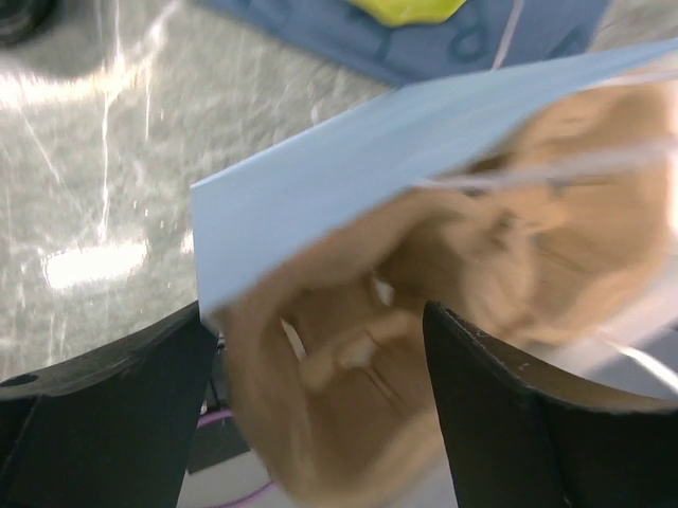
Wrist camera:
does the point at (174, 341) sit closer to the lens than the point at (461, 249) does yes
In terms of depth, which comes first from the camera: the point at (536, 468) or the point at (176, 35)? point at (536, 468)
depth check: the point at (77, 375) vs the point at (19, 264), which is farther point at (19, 264)
Measure the point at (77, 375) to the point at (541, 464), straight line. Report lengths in centimeters. Leave out the unit. 8.1
Q: distance between the point at (19, 264) and the point at (461, 249), in centimeters? Leave out the unit. 34.7
Range to the point at (541, 464), in centimeters? Leave out the unit. 6.3
